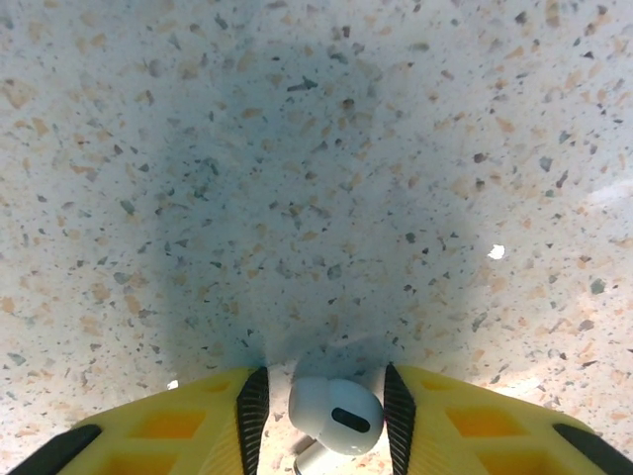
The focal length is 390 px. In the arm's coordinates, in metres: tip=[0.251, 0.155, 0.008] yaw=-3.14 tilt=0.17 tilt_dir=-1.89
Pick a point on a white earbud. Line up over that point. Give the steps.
White earbud: at (336, 414)
Spot straight below the gripper: (323, 385)
Error right in the picture ≈ 0.003 m
Error up in the picture ≈ 0.000 m
Picture right, in the arm's axes = (cos(yaw), sin(yaw)) = (cos(-3.14), sin(-3.14)) = (-1.000, -0.002)
Picture up, in the arm's axes = (-sin(yaw), cos(yaw)) = (0.002, -1.000)
Move = error right × picture right + error up × picture up = 0.003 × (-1.000, -0.002) + 0.000 × (0.002, -1.000) = (-0.003, 0.000) m
Goal = tip + move = (0.251, 0.155) + (-0.003, 0.000) = (0.248, 0.155) m
Length of the move = √((-0.003)² + 0.000²) = 0.003 m
Lined up before the move (within 0.02 m)? 0.003 < 0.02, so yes
